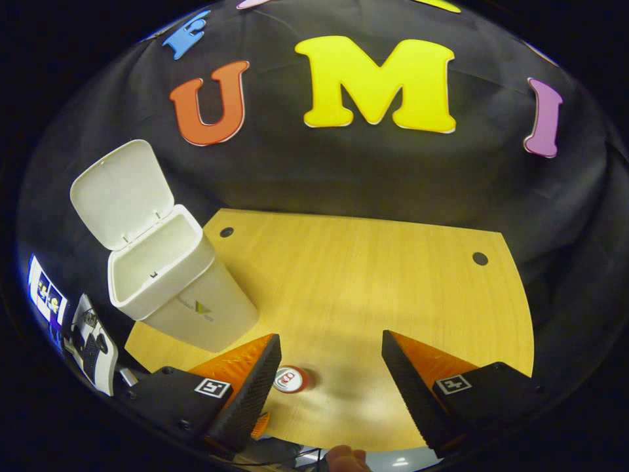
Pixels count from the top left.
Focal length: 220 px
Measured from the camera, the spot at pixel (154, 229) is 13.3 inches away.
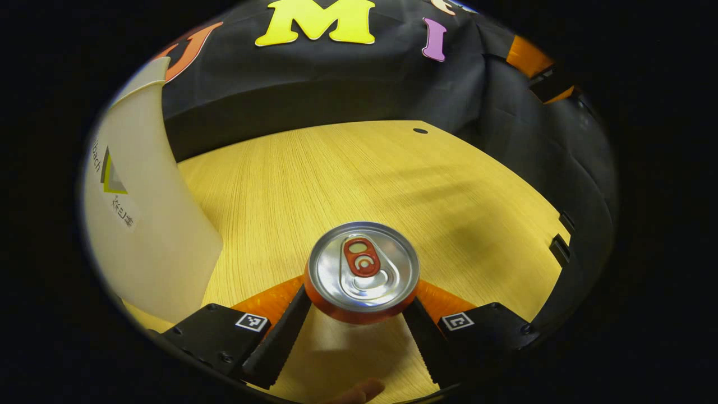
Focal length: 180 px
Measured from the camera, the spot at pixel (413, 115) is 24.0 inches away.
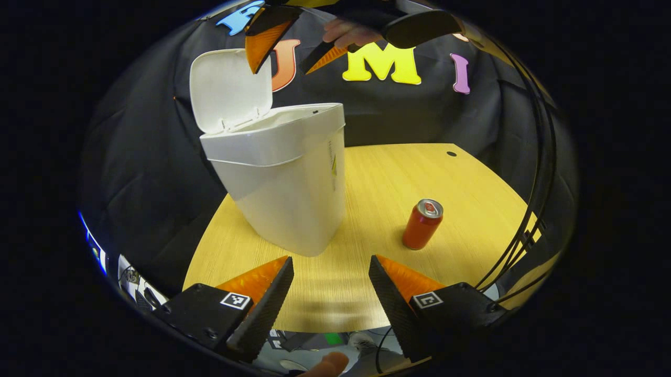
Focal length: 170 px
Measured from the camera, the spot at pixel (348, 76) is 19.0 inches away.
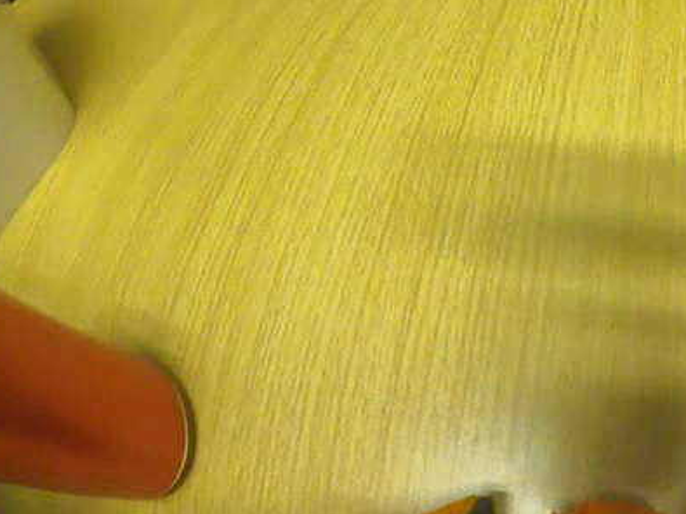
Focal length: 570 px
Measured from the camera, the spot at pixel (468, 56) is 9.2 inches away.
